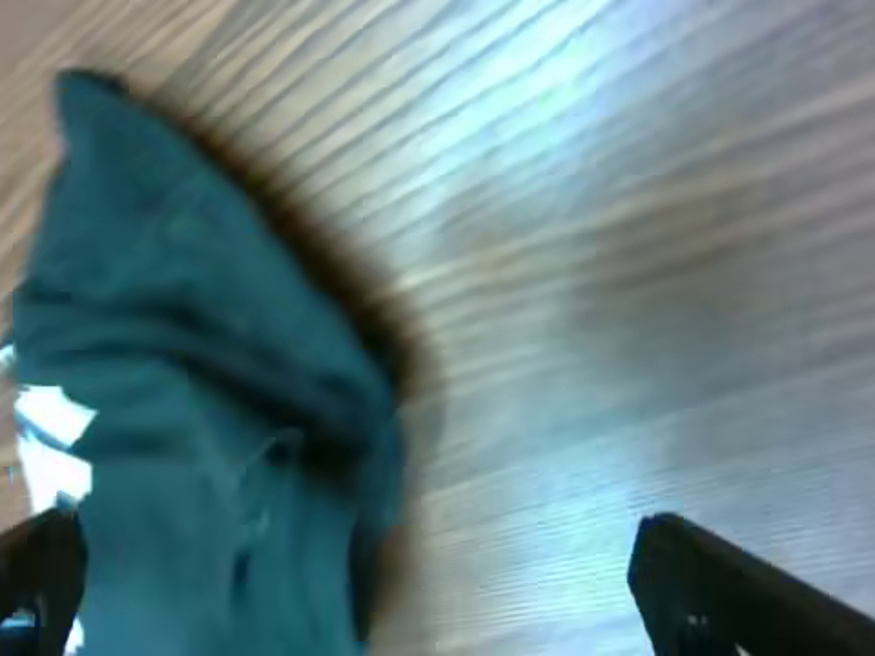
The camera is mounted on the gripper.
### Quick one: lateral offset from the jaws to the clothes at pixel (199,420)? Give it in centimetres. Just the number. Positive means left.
6.1

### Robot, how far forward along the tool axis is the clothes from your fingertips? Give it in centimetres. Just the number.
11.8

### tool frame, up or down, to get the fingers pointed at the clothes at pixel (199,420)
down

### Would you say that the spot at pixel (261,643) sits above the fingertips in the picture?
no

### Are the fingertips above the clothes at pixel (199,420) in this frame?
no

